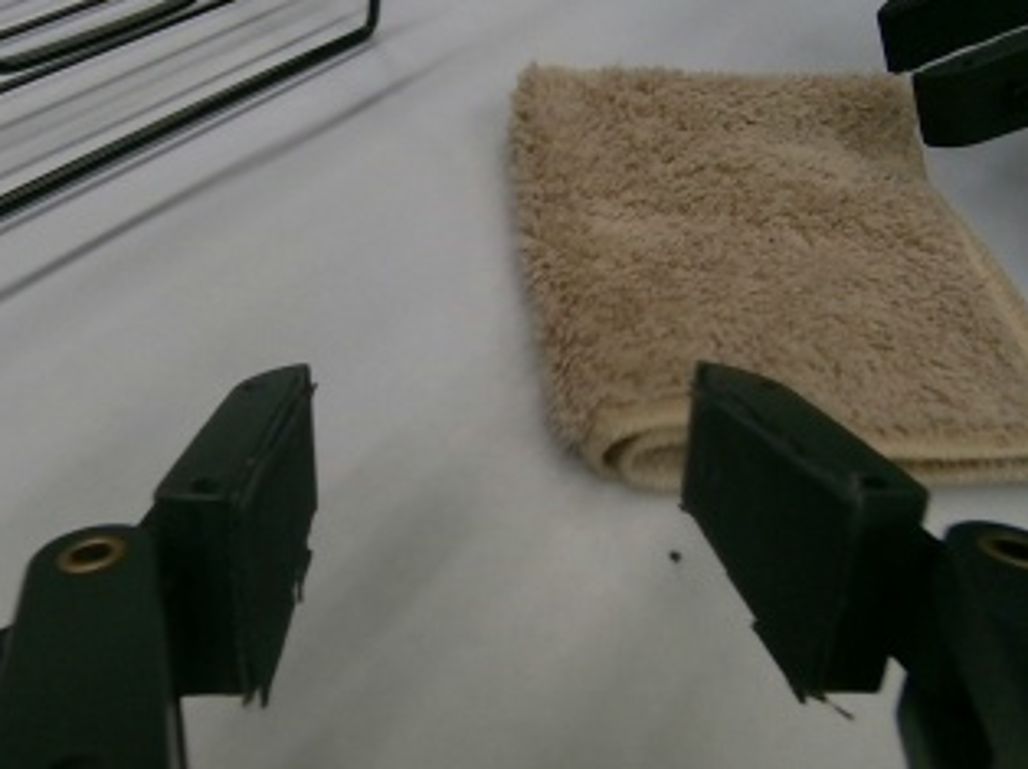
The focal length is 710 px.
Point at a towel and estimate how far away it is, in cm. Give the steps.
Pixel: (784, 260)
Opposite edges: (523, 277), (1004, 273)
Apparent size = sqrt((1004 - 523)^2 + (277 - 273)^2) = 481 px
Real size ≈ 12.8 cm
Depth = focal length * real size / apparent size = 710 * 12.8 / 481 = 18.9 cm
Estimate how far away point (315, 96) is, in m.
0.222
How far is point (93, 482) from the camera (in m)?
0.147
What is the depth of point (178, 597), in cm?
7.0
